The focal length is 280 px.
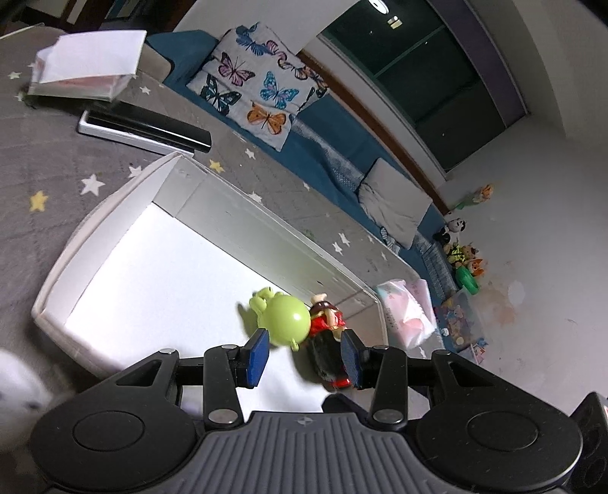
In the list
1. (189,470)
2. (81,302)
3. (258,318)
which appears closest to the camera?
(189,470)

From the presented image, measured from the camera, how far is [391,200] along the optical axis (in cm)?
191.0

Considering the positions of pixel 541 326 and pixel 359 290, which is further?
pixel 541 326

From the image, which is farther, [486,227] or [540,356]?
[486,227]

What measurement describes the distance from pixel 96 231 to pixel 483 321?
2.33 meters

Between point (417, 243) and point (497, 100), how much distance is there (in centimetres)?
185.9

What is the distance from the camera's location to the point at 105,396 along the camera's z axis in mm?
58

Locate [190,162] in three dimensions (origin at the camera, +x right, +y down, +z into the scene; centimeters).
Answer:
(-10.1, -9.2, 22.0)

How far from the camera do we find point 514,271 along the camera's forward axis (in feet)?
5.89

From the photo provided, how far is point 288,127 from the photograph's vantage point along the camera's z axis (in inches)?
54.28

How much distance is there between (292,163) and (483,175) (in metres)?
2.13

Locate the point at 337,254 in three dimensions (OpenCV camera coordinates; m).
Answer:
(0.053, -0.023, 0.479)

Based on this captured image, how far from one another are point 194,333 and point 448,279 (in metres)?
2.17

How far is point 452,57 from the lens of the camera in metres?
1.82

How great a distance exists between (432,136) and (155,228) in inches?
116.24

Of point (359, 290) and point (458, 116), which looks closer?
point (359, 290)

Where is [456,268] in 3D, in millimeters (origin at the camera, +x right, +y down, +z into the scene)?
(1249, 8, 2119)

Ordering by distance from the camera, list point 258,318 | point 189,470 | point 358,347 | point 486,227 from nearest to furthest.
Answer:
point 189,470 < point 358,347 < point 258,318 < point 486,227

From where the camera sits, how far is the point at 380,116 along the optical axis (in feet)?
7.00

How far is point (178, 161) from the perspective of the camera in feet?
0.71

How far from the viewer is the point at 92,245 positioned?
133 mm

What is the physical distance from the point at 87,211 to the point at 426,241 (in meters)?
2.43

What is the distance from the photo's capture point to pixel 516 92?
6.240 feet
